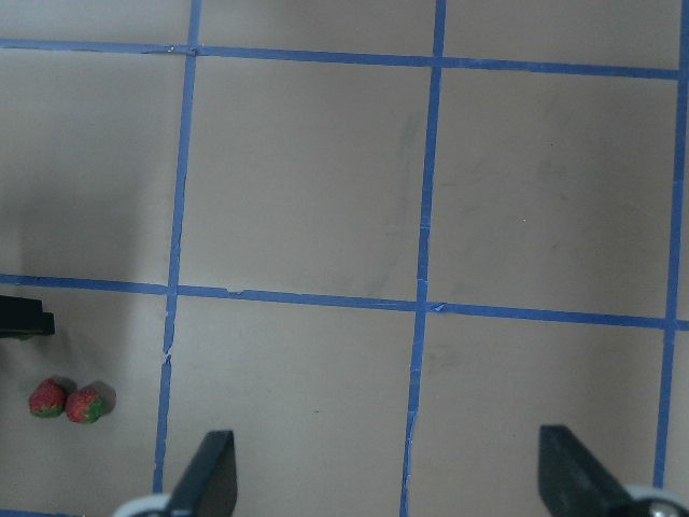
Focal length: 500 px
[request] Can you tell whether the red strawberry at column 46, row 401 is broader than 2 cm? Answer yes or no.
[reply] yes
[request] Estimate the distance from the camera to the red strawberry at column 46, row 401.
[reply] roughly 47.1 cm
